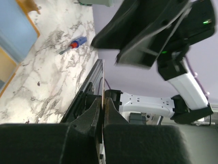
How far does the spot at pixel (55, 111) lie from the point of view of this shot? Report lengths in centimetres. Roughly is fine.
35
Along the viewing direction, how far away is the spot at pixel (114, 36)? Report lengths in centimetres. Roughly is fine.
18
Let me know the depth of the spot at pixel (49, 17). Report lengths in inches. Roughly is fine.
12
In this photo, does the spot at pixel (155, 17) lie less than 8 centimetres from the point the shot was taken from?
No
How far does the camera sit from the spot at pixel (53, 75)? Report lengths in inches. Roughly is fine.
13
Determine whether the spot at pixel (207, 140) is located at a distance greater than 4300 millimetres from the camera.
No
